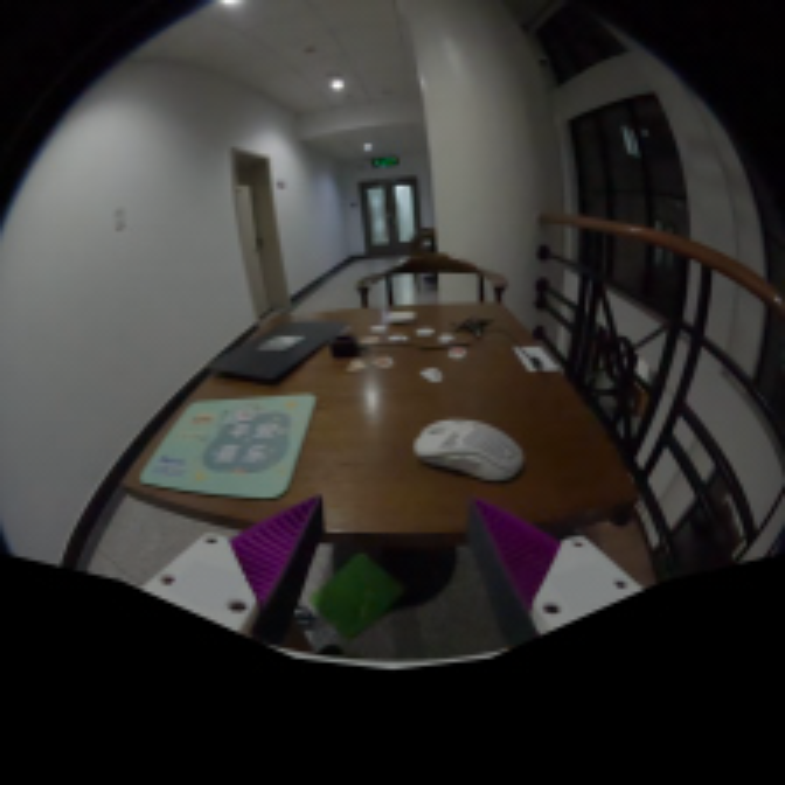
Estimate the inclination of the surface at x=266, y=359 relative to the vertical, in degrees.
89
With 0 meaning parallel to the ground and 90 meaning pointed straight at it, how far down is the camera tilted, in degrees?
32
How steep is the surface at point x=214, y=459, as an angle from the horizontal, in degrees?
0
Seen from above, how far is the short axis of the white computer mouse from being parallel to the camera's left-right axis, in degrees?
61
